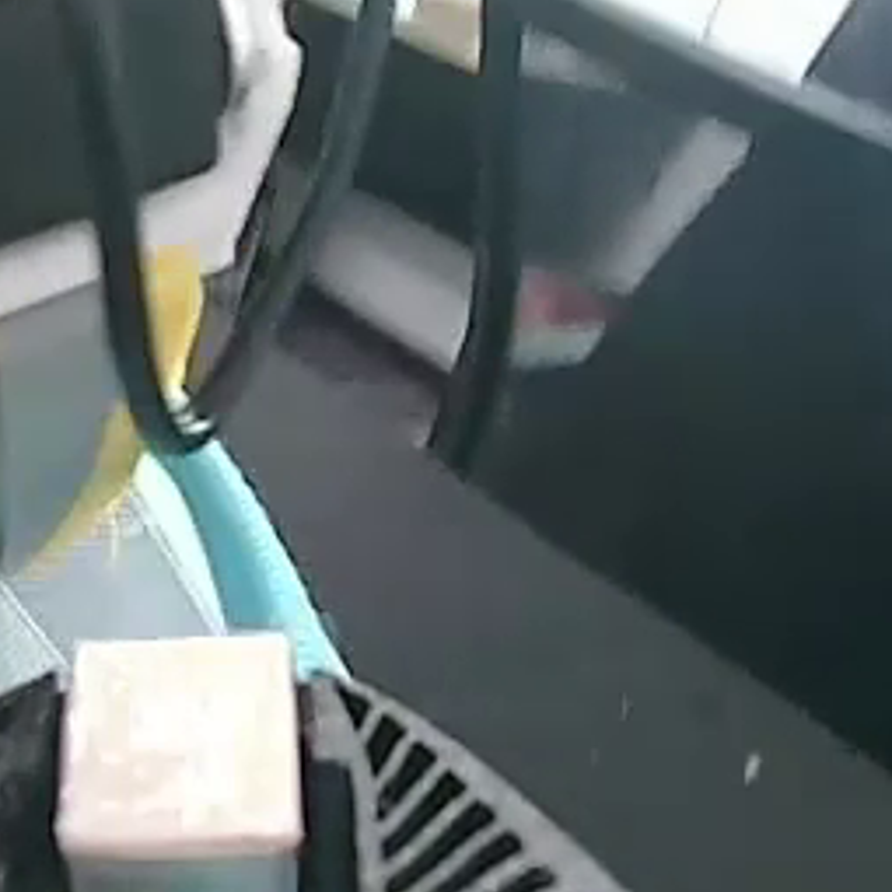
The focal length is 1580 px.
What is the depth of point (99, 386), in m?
0.172
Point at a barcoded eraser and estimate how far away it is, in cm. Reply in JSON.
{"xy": [176, 802], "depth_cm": 11.6}
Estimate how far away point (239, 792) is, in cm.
11.7
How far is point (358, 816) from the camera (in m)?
0.110
